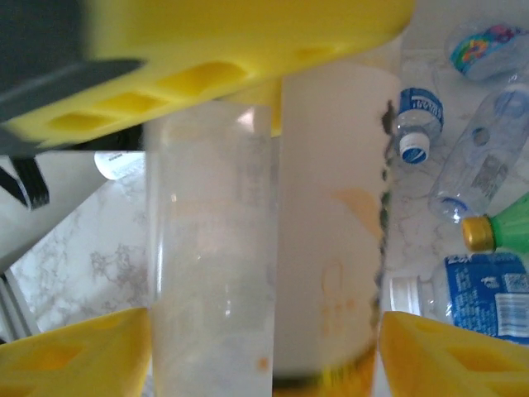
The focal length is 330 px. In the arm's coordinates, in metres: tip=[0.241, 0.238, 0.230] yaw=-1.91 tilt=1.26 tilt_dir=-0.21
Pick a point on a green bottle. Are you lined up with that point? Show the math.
Green bottle: pixel (506, 231)
Where the gripper would land, going straight down: (266, 326)
Offset right in the image ≈ 0.140 m
Offset up in the image ≈ 0.130 m
Image right, in the arm's axes = (cos(yaw), sin(yaw)) = (cos(-1.91), sin(-1.91)) = (-0.333, -0.943)
Image up, in the arm's axes = (-sin(yaw), cos(yaw)) = (0.943, -0.333)
Move = offset right * image right + offset up * image up = 0.140 * (-0.333, -0.943) + 0.130 * (0.943, -0.333) = (0.076, -0.175) m
New position = tip + move = (0.241, 0.238) + (0.076, -0.175) = (0.317, 0.063) m
Distance to move = sqrt(0.076^2 + (-0.175)^2) = 0.191 m
Lined up (within 0.02 m)? 0.191 >= 0.02, so no
